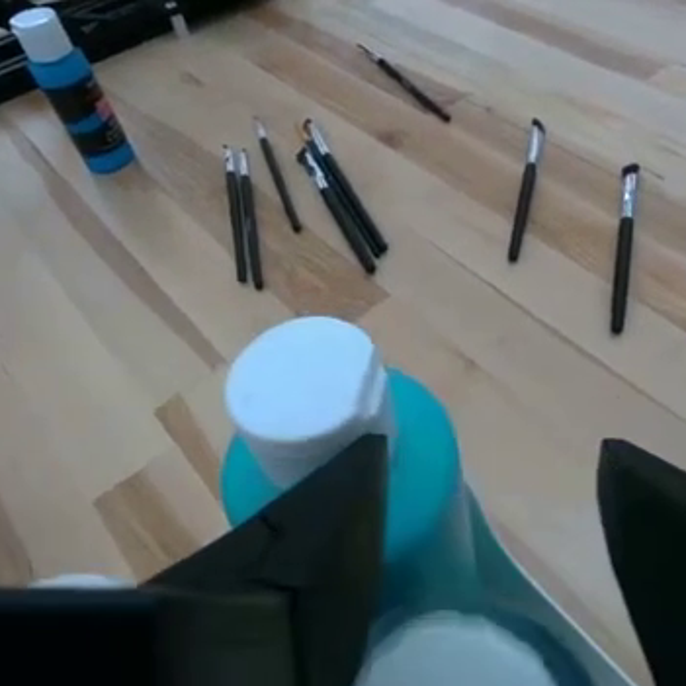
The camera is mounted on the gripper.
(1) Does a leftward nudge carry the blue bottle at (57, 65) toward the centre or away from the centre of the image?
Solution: away from the centre
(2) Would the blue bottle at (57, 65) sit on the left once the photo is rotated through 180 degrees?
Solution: no
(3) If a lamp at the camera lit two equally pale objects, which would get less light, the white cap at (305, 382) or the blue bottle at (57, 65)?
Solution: the blue bottle
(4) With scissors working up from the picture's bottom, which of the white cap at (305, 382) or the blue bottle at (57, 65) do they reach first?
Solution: the white cap
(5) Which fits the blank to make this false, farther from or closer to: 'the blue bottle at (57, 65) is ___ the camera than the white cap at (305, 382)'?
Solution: closer to
